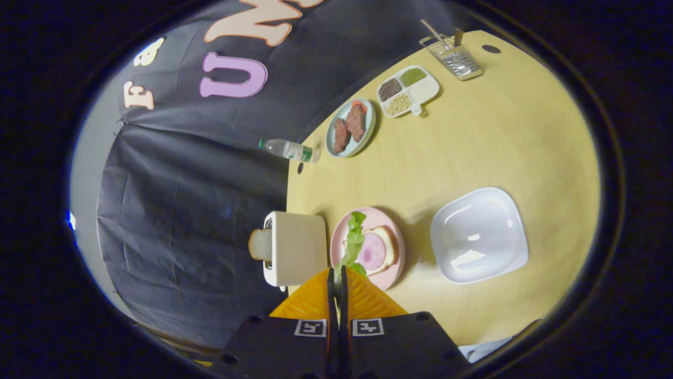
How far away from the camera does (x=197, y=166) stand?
78.0 centimetres

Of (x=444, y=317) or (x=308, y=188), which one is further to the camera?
(x=308, y=188)

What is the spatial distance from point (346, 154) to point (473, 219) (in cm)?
35.7

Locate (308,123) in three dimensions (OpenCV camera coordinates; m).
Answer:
(-0.138, -0.377, 0.844)

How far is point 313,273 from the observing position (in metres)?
0.426

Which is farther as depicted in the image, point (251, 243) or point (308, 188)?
point (308, 188)

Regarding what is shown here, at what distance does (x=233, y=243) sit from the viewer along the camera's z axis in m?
0.814

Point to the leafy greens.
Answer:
(354, 240)

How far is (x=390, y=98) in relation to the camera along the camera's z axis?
1.291 ft

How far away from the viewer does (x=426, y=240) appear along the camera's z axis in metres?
0.276

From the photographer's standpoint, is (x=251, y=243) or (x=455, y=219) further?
(x=251, y=243)

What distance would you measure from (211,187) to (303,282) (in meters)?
0.771

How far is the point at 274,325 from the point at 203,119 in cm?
104.2

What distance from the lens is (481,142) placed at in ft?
0.731

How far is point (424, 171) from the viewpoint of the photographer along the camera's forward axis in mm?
311

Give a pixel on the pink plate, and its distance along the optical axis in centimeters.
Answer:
[394,270], 29.0 centimeters

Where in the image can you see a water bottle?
(288, 150)

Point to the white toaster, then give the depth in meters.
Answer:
[300, 251], 0.430 meters

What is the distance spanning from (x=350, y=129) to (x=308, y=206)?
33.7cm

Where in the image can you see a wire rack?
(454,56)

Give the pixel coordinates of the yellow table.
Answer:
(479, 143)

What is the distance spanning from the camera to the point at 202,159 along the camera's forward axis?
80.1 centimetres

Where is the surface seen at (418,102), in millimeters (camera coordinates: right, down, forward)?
(177, -223, 324)
